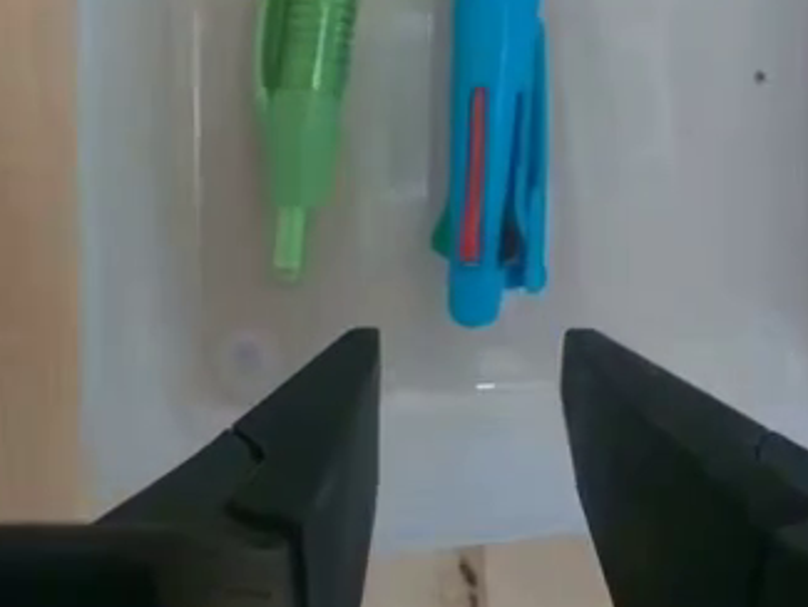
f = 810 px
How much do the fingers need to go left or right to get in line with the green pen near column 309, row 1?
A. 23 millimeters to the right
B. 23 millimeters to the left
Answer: B
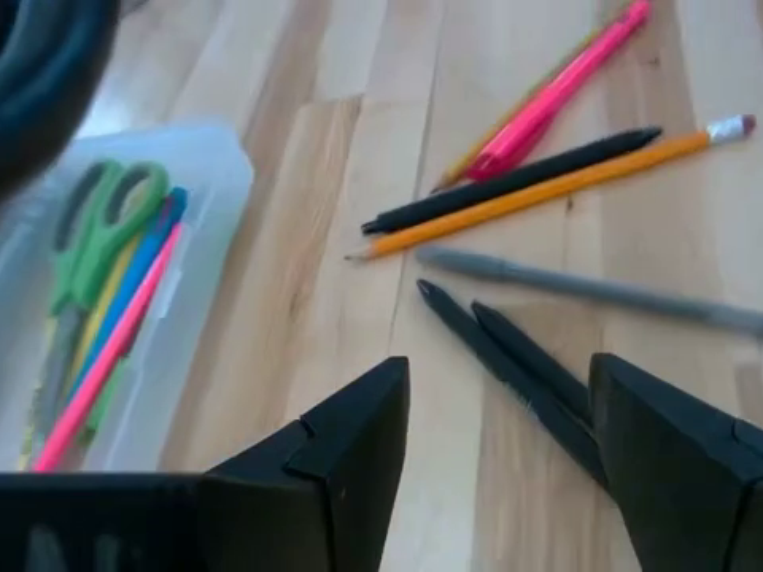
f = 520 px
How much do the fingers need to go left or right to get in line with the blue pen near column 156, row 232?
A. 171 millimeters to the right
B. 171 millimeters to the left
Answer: B
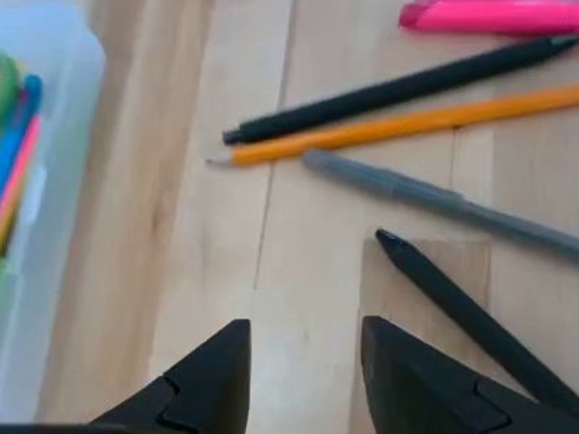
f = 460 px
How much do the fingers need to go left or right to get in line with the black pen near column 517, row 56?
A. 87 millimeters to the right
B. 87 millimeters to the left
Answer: A
